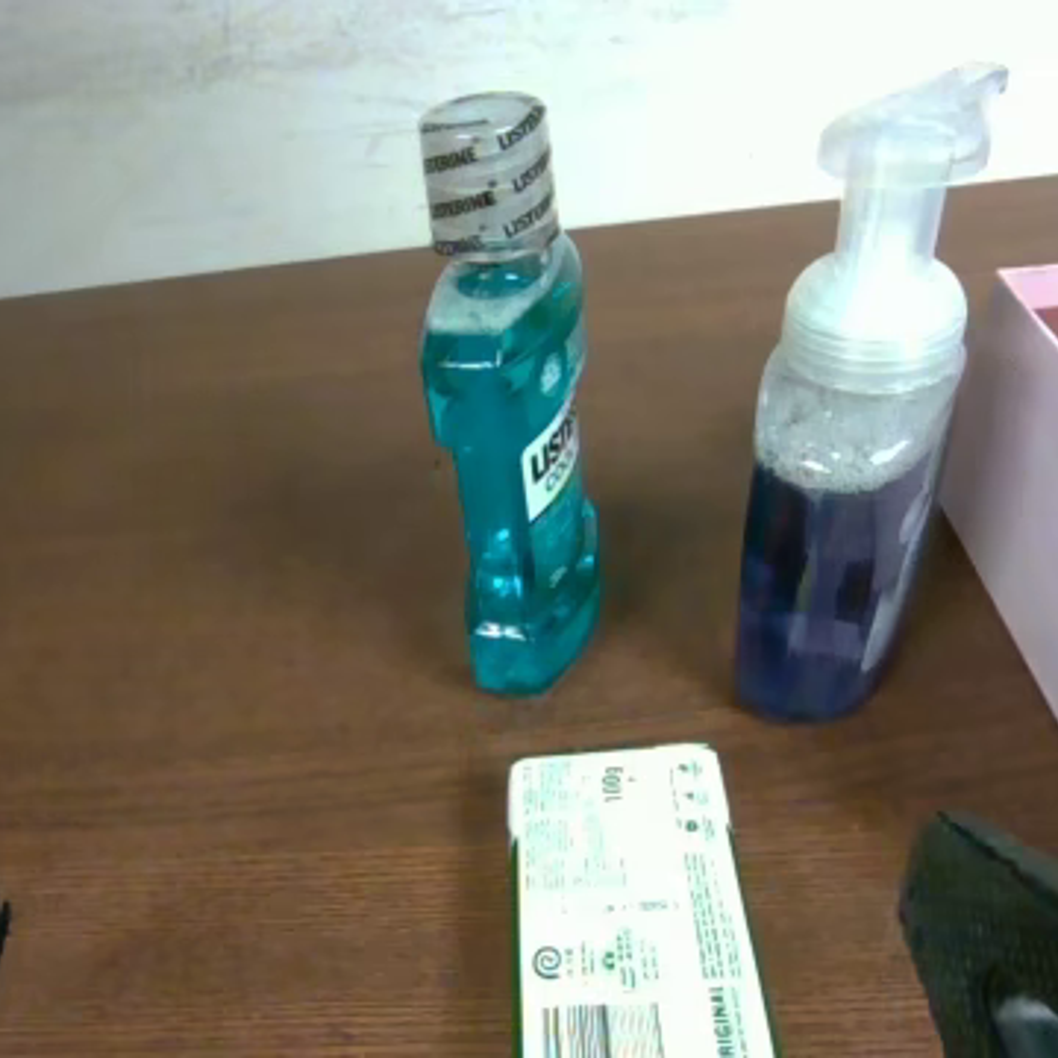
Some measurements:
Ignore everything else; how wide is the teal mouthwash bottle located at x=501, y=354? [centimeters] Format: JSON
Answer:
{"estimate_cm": 4.0}
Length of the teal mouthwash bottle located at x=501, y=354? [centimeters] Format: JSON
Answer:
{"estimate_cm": 17.6}
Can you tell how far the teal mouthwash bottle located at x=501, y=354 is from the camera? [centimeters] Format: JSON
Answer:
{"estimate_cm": 23.6}
